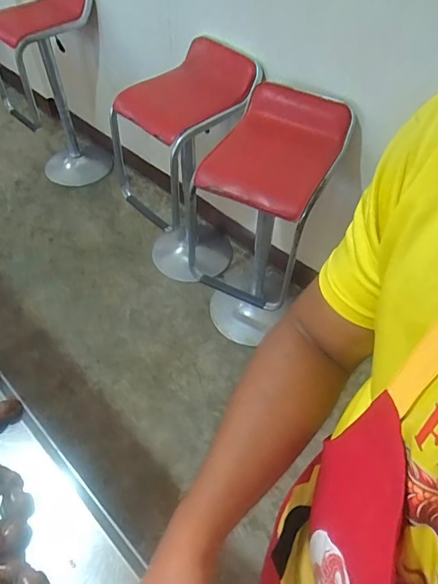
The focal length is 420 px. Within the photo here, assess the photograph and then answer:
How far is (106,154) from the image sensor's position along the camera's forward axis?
101.62 inches

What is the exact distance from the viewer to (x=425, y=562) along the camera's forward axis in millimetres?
274

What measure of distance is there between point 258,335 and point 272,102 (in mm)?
868

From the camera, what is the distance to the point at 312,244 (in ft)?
5.046

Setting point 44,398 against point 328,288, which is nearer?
point 328,288

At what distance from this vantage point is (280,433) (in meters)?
0.425

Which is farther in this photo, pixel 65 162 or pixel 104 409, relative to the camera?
pixel 65 162

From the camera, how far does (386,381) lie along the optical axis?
0.997 ft

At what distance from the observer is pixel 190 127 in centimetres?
131.9

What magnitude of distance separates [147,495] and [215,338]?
64.2 cm

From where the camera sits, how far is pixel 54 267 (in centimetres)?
193.4

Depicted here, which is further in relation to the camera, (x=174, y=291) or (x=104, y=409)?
(x=174, y=291)

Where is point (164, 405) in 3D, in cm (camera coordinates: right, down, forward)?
(-19.3, 40.3, 148.6)

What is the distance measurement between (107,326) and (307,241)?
2.991 feet

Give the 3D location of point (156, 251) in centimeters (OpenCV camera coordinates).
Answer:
(-33.7, -21.6, 224.1)

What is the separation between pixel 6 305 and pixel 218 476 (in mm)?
1637

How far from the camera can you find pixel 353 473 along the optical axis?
13.30 inches

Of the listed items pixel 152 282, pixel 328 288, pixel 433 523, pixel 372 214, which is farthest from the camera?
pixel 152 282

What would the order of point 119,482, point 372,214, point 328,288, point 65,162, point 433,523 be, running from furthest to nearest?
point 65,162 → point 119,482 → point 328,288 → point 372,214 → point 433,523

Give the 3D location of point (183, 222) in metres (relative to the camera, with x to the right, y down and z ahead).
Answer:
(-0.155, -0.302, 1.822)

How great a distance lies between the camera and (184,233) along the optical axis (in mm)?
1944

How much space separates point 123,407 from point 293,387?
1.123 metres

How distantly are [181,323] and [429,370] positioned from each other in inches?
59.29
